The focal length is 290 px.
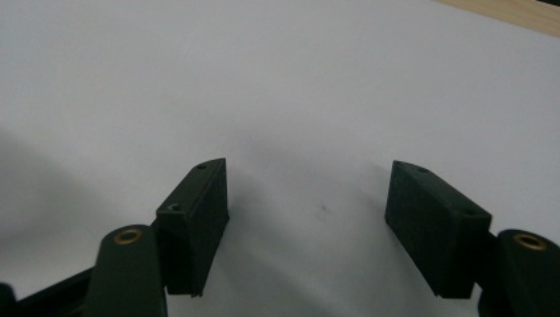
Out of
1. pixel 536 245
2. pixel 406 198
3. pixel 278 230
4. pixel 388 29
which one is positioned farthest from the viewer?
pixel 388 29

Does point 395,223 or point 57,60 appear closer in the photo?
point 395,223

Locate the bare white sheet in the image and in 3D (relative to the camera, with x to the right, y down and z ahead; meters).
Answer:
(307, 169), at (0.011, 0.005, 0.118)

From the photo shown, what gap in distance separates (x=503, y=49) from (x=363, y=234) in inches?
5.65

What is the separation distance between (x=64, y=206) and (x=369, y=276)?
11.3cm

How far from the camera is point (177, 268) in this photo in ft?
0.205

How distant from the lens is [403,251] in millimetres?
101

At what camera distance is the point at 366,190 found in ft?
0.371

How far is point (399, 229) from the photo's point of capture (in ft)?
0.289

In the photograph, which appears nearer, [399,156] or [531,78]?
[399,156]

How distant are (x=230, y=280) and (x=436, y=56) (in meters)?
0.154

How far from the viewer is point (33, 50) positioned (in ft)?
0.497

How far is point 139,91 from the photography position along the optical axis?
0.453 feet

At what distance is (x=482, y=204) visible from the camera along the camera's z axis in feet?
0.365

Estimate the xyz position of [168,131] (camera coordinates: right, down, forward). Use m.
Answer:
(-0.049, -0.012, 0.126)

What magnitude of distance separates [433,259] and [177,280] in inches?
2.36

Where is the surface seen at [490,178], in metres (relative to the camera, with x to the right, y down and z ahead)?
(0.087, 0.008, 0.117)

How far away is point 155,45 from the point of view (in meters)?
0.156
